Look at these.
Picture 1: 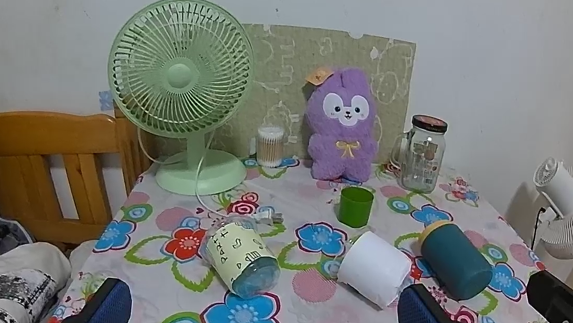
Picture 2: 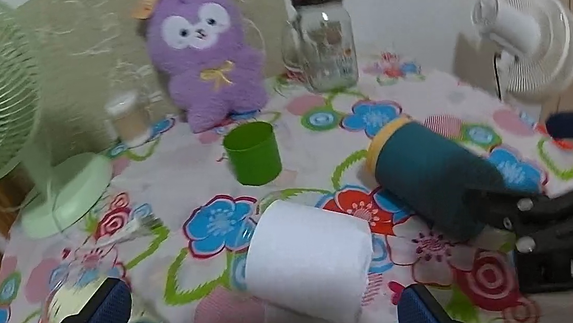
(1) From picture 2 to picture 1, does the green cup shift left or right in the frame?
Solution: right
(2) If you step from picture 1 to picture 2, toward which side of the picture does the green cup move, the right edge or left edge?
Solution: left edge
